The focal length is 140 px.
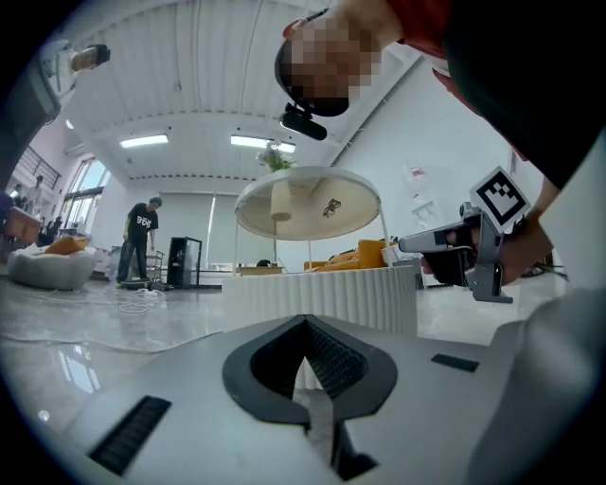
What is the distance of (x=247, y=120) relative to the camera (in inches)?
71.29

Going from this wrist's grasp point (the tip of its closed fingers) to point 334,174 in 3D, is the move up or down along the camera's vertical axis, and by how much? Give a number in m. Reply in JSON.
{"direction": "up", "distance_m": 0.214}

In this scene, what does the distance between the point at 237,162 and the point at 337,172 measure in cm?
339.8

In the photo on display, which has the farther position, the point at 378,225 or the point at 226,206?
the point at 226,206

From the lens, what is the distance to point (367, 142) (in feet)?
6.46

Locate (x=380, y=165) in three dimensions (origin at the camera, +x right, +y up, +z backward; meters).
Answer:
(1.113, 1.150, -1.796)

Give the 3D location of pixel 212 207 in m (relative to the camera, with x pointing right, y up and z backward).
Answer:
(-2.303, 0.904, -3.192)

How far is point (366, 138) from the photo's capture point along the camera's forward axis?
198.3 centimetres

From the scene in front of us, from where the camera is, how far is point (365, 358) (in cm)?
6.4

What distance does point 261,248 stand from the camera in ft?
11.46

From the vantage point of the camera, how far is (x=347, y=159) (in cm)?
251.8

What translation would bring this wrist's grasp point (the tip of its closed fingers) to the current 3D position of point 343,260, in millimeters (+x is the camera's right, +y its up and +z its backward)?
(601, -201, -2059)

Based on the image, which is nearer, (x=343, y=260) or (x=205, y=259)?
(x=343, y=260)

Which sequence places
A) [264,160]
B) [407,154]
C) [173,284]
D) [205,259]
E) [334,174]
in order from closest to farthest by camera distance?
[334,174] → [264,160] → [407,154] → [173,284] → [205,259]

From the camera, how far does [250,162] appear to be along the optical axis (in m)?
2.88

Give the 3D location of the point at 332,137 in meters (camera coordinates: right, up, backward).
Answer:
(0.549, 2.028, -2.341)

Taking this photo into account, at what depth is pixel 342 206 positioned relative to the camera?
0.48 meters

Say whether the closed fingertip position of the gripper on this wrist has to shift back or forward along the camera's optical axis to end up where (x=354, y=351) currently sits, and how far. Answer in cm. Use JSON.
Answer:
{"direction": "back", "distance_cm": 4.3}

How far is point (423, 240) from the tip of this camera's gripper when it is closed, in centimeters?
18.2

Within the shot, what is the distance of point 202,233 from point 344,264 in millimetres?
3264

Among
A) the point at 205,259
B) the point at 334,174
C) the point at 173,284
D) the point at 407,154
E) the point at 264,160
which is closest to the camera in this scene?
the point at 334,174

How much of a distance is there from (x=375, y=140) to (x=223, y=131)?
8.585 ft

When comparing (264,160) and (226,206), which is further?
(226,206)

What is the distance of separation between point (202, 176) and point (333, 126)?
10.777ft

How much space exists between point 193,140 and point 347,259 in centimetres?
356.0

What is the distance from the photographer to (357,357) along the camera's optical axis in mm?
66

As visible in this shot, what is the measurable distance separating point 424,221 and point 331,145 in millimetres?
2231
